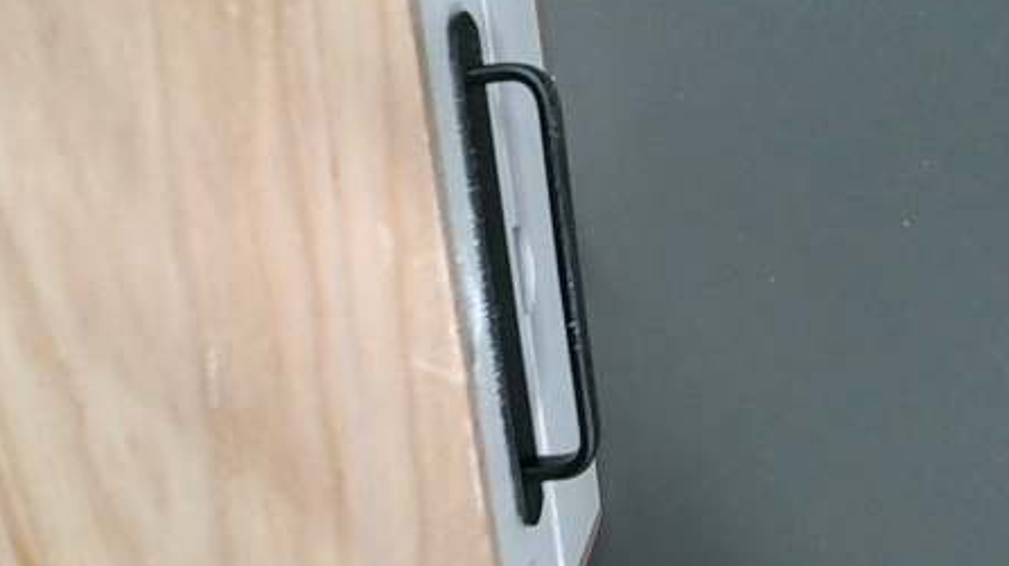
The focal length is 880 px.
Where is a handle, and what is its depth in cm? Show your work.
Location: (472, 73)
Edge pixels: (504, 63), (562, 478)
Apparent size = √((562 − 504)² + (478 − 63)²) = 419 px
Actual size ≈ 16.7 cm
Depth = focal length × actual size / apparent size = 880 × 16.7 / 419 = 35.1 cm
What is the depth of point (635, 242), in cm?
49.1
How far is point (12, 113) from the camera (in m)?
0.33
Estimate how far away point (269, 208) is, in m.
0.31
